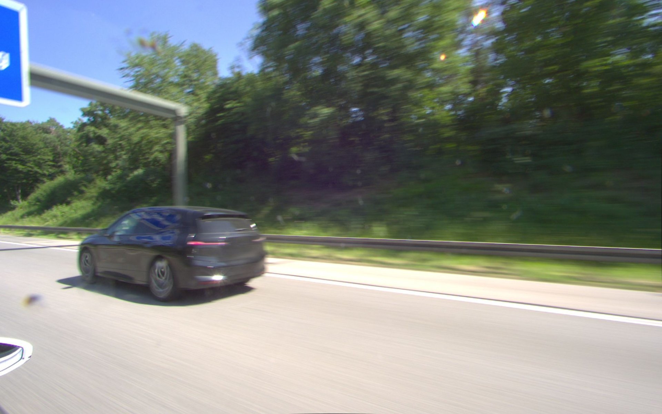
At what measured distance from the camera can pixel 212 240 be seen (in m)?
5.35

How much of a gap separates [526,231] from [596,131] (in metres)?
5.97

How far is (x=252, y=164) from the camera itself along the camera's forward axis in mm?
26353

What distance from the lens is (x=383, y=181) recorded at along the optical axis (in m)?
19.5

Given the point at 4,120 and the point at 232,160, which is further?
the point at 4,120

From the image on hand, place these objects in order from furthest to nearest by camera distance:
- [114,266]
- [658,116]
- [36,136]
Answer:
[36,136]
[658,116]
[114,266]

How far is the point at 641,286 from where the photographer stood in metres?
7.11

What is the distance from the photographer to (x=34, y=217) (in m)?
38.4

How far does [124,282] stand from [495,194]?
13.7 m

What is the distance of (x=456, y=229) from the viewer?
13.0 meters

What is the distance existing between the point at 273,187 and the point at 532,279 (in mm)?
18423

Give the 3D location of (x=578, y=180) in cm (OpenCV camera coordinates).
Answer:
(990, -127, 1357)

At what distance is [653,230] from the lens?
34.0 ft

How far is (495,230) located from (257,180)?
57.8 ft

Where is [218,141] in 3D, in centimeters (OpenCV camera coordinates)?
(-943, -573, 2816)

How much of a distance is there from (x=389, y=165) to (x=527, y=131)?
24.5ft

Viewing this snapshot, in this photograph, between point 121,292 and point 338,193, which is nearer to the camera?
point 121,292

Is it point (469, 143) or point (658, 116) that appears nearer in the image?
point (658, 116)

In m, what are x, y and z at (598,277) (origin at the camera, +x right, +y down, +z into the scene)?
(6.19, 1.43, 7.84)

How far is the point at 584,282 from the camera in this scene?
7643 mm

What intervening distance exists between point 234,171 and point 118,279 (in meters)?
20.7

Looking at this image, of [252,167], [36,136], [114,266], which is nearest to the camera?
[114,266]

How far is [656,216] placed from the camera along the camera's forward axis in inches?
435
